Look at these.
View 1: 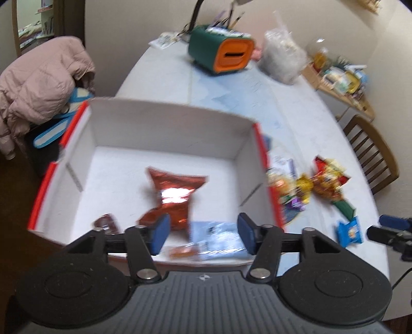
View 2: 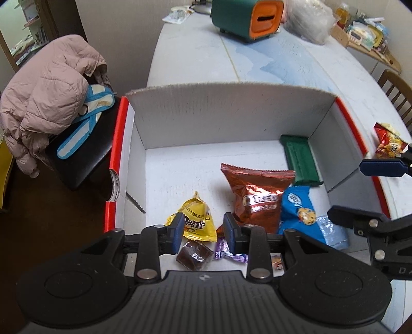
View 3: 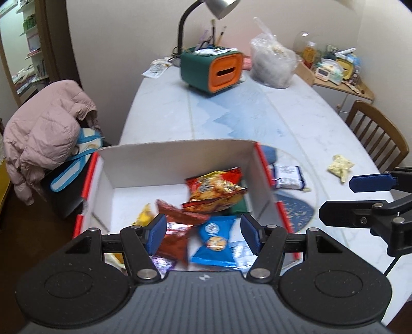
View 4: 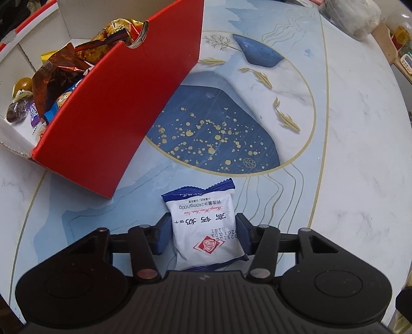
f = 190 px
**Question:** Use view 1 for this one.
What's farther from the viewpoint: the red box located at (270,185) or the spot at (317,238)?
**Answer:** The red box located at (270,185)

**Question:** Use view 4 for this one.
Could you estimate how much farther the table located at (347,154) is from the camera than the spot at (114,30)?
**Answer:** Approximately 6.4 cm

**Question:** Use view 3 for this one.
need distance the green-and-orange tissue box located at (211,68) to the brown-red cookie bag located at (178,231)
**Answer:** Approximately 47.7 cm

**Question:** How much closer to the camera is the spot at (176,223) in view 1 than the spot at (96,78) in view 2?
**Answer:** 50.7 cm

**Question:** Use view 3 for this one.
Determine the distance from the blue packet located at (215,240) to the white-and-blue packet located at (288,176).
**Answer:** Approximately 22.1 cm

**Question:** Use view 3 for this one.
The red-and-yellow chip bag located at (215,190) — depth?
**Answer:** Approximately 29.5 cm

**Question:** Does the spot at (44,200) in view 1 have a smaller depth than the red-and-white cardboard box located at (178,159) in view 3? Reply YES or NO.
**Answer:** YES

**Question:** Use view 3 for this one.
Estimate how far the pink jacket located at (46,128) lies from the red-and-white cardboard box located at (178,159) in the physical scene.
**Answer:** Approximately 70.3 cm

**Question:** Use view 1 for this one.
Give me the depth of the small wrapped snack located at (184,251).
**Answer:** Approximately 24.7 cm

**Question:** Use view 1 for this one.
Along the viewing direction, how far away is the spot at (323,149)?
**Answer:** Approximately 49.9 cm

